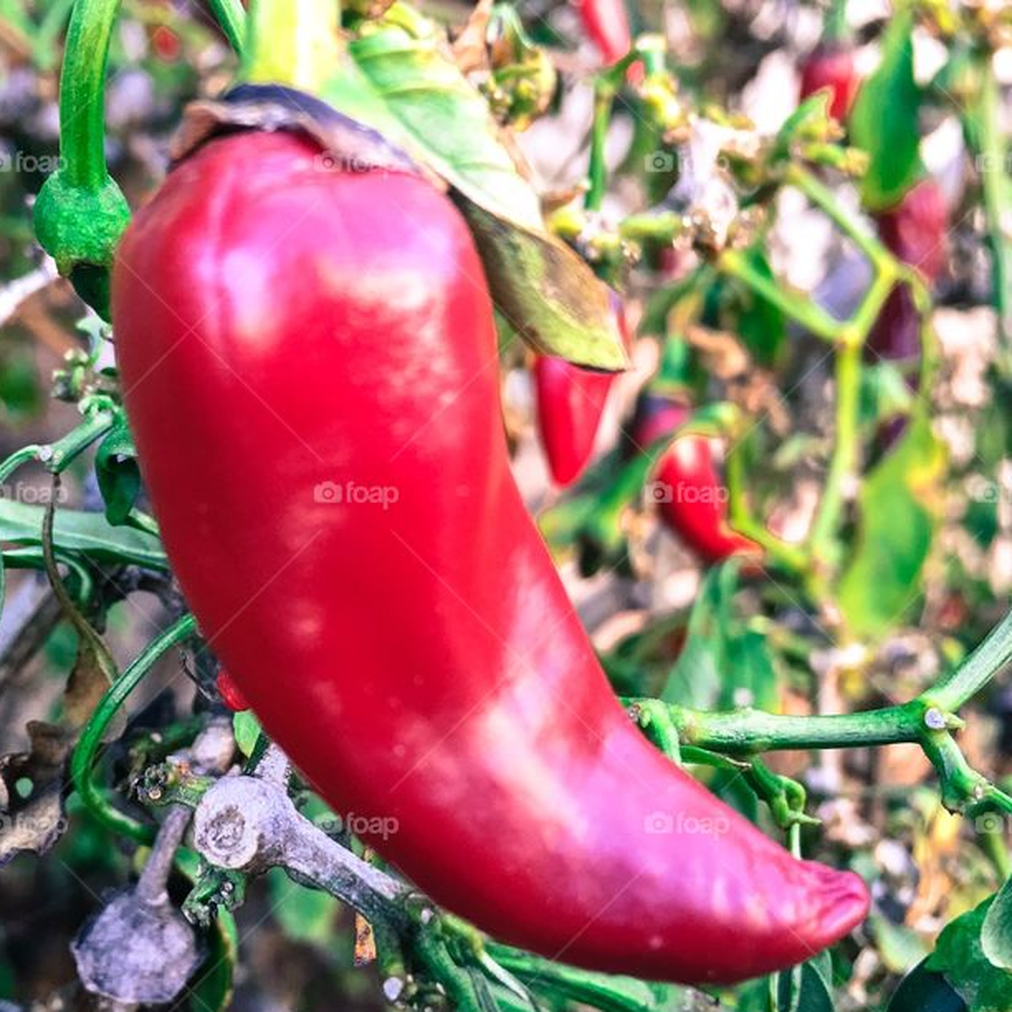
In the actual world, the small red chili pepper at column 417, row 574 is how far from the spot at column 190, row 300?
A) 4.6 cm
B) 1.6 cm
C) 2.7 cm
C
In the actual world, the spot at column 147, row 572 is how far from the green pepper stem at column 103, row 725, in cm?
2.0 cm.
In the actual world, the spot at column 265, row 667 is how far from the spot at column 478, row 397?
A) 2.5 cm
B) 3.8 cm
A
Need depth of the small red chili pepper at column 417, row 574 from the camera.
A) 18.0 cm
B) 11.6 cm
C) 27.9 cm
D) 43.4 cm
A
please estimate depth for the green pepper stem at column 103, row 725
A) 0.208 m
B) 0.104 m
A
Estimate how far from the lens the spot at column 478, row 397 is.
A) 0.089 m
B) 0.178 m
B
